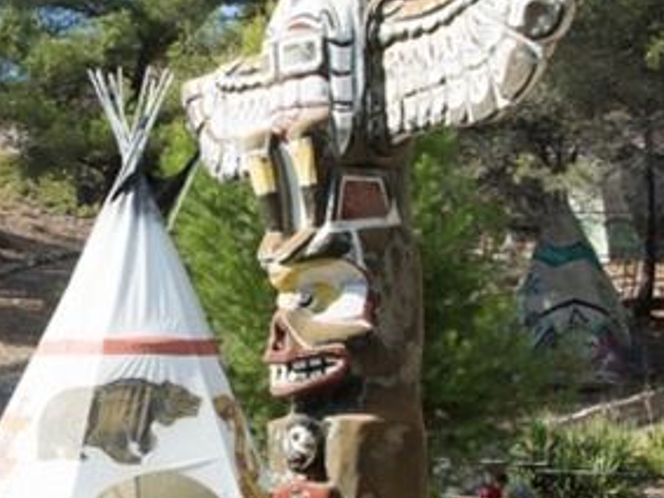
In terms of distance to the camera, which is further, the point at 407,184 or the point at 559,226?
the point at 559,226

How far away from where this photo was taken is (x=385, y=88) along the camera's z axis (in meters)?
7.18

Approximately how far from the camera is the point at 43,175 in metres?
31.2

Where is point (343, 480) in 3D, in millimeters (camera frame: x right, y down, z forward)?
(46, 1007, 6844)

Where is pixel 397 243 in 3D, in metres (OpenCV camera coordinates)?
(0.29, -0.03, 7.25)

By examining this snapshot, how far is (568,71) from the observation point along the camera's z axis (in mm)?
27267

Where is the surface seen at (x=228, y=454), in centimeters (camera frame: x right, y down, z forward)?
(-89, 178, 1346)

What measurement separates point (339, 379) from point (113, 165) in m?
26.7

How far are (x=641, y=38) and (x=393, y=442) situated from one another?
858 inches

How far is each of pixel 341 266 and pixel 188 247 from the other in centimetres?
1001

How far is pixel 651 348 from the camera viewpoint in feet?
109

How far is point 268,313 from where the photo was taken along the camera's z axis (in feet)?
52.9

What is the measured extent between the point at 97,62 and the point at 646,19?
10.6m

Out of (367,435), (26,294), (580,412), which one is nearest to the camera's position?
(367,435)

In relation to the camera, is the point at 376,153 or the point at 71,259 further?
the point at 71,259

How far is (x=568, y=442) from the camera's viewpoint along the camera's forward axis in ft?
64.8

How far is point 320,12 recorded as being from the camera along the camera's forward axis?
737 cm

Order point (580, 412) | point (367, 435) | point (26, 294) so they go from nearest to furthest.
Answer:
point (367, 435) < point (580, 412) < point (26, 294)

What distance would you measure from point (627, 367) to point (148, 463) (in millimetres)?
19146

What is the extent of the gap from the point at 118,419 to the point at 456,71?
7.13 m

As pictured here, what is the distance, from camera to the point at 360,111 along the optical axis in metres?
7.20

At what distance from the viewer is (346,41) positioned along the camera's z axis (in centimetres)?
726

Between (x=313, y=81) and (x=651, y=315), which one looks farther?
(x=651, y=315)
